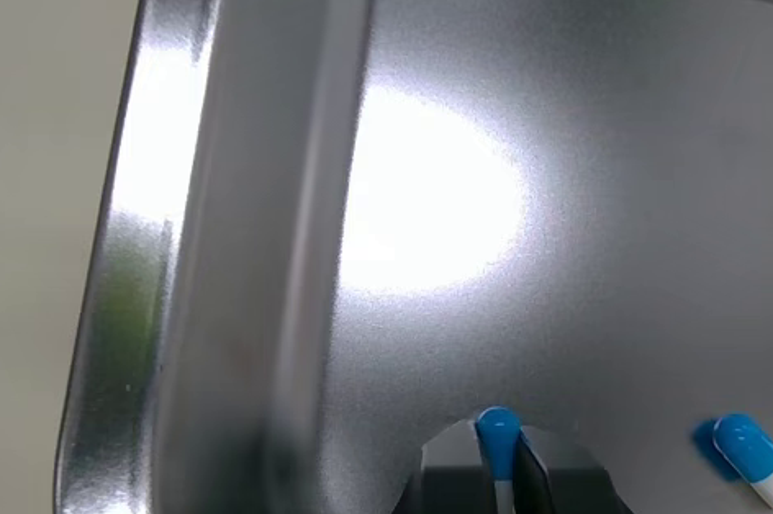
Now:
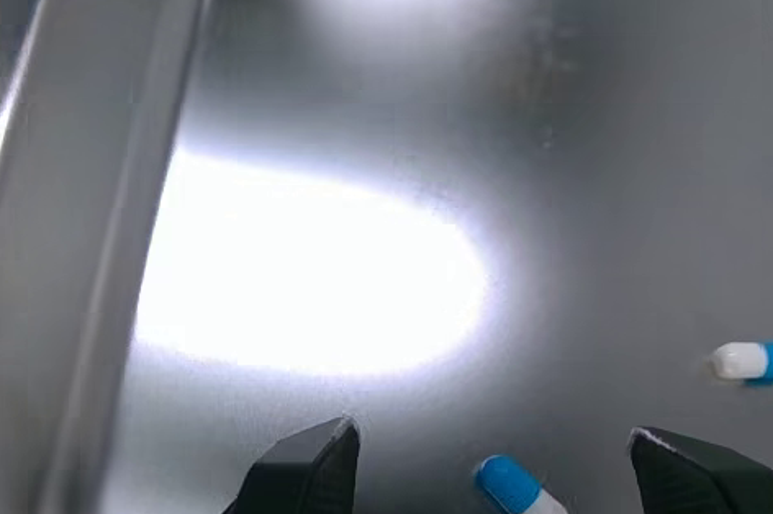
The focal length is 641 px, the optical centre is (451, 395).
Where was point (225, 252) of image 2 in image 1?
[426, 181]
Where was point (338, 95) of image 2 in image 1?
out of view
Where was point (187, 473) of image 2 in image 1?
[402, 430]
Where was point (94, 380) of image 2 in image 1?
[300, 328]
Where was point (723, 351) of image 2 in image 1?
out of view
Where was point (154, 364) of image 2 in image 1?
[360, 309]
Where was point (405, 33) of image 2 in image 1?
out of view
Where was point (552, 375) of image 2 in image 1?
out of view
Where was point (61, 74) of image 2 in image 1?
out of view
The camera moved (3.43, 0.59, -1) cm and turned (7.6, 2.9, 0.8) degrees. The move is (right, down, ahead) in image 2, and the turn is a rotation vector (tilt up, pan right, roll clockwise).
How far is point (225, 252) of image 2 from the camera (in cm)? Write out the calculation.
Match in image 1: (426, 181)
Lens distortion: small
Corrected for the turn = (426, 181) rotated by (-7.6, -2.9, -0.8) degrees = (392, 272)
Disparity in x = 392 - 225 = 167 px
Pixels from centre = 392 - 451 = -59 px
Depth = (focal length × move right - pixels from centre × move ahead) / disparity = (641 × 3.43 - (-59) × (-1)) / 167 = (2198.63 - 59) / 167 = 2139.63 / 167 = 12.8 cm
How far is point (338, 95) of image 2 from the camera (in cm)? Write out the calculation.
Match in image 1: out of view, so can't triangulate
Depth ≈ 14.0 cm
